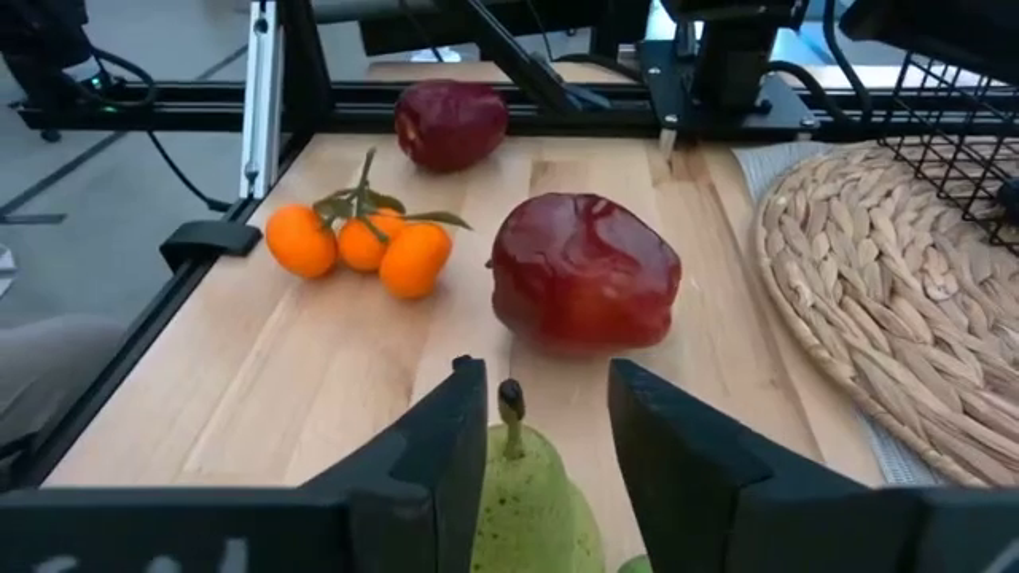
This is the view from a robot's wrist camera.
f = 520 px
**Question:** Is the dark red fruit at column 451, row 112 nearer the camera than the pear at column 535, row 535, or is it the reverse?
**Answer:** pear

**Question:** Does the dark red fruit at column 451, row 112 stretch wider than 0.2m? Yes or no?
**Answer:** no

